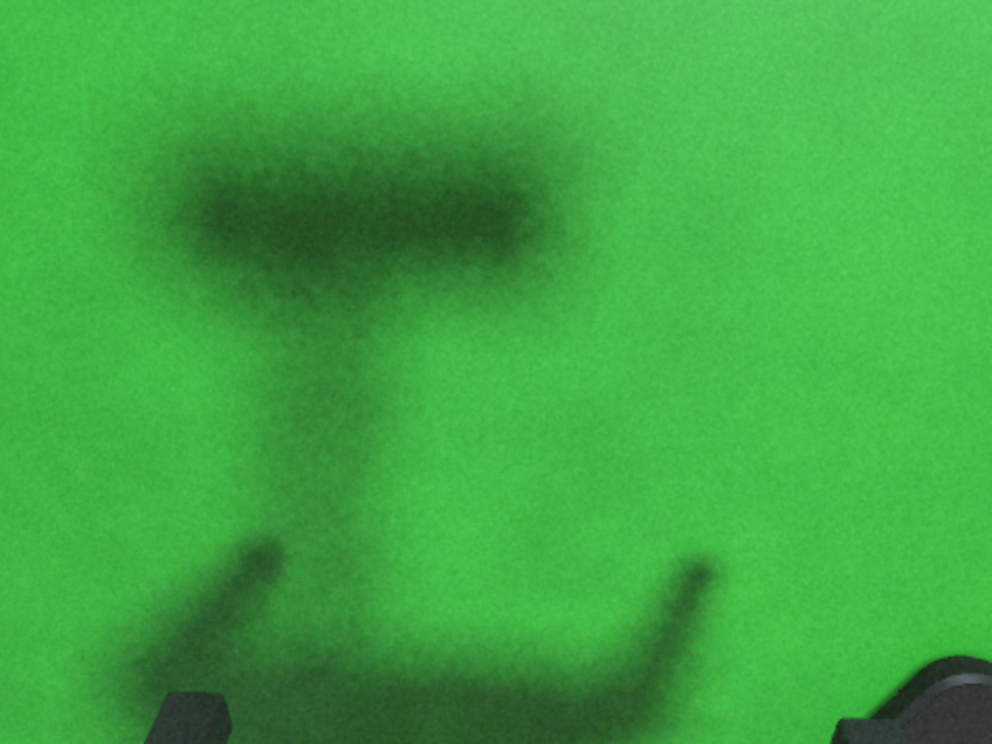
Q1. Shift needed to aim at the surface at (290,238), excluding any forward motion? Measure in cm. A rough figure will do.
A1. Along its own axes, the gripper should go toward the surface at (290,238) by 5 cm to the left and 5 cm up.

Q2. Report the horizontal and vertical correction that brings the gripper in line with the surface at (267,426). Measure in cm. A rough figure will do.
A2. Aligning the claw with the surface at (267,426) in the gripper frame takes 6 cm to the left and 1 cm up.

Q3. What's the approach-axis offset to the surface at (267,426) from the fingertips? Measure in cm. A rough figure will do.
A3. Along the tool axis, the surface at (267,426) sits beyond the tool tip by 7 cm.

